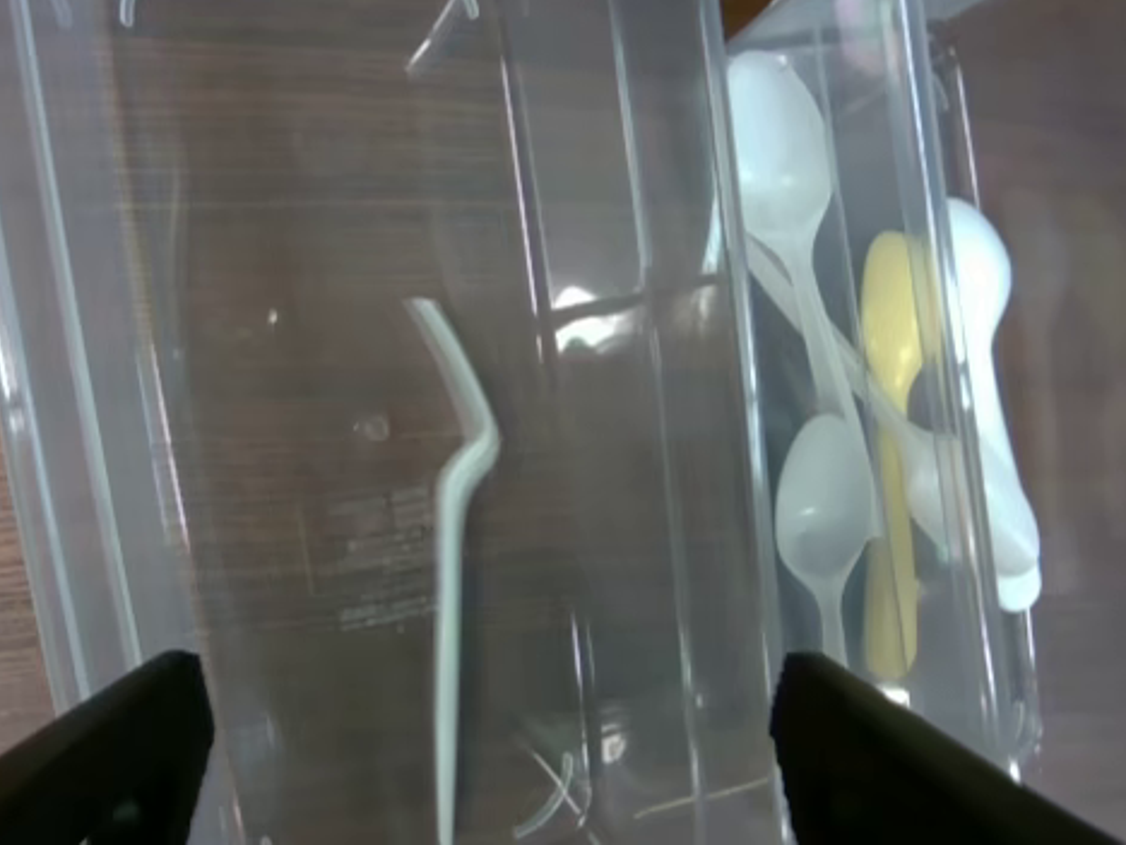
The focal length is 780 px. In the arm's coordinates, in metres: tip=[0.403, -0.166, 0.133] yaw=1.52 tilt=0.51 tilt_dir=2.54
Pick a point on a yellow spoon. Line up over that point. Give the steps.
Yellow spoon: pixel (891, 326)
Where the gripper would land: (361, 512)
Offset right in the image ≈ 0.182 m
Offset up in the image ≈ 0.060 m
Image right, in the arm's axes = (cos(yaw), sin(yaw)) = (cos(1.52), sin(1.52)) = (0.051, 0.999)
Image up, in the arm's axes = (-sin(yaw), cos(yaw)) = (-0.999, 0.051)
Move = offset right * image right + offset up * image up = 0.182 * (0.051, 0.999) + 0.060 * (-0.999, 0.051) = (-0.051, 0.185) m
Goal = tip + move = (0.403, -0.166) + (-0.051, 0.185) = (0.352, 0.019) m
Distance to move = sqrt((-0.051)^2 + 0.185^2) = 0.192 m
Lined up before moving (within 0.02 m)? 0.192 >= 0.02, so no
